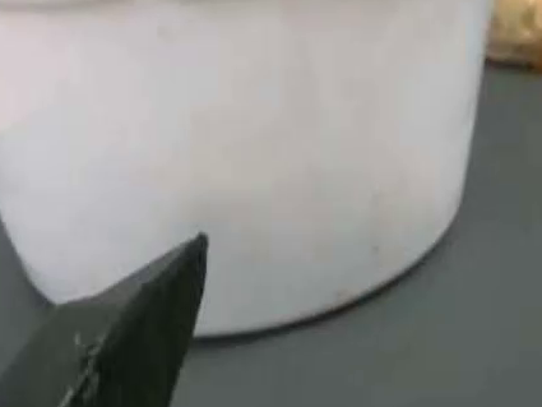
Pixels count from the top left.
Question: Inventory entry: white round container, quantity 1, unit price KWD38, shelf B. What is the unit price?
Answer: KWD38

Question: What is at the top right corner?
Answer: It is a blurry golden-brown object, only partly in view.

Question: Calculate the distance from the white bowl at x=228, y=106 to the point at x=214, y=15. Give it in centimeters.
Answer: 1.8

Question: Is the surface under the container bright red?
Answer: No, the surface is dark grey.

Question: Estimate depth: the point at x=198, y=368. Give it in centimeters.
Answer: 20.2

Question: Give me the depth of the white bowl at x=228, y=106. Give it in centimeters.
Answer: 16.6

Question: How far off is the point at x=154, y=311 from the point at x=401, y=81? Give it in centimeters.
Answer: 9.6

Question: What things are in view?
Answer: White container, dark pointed gripper tip, grey surface, golden-brown object

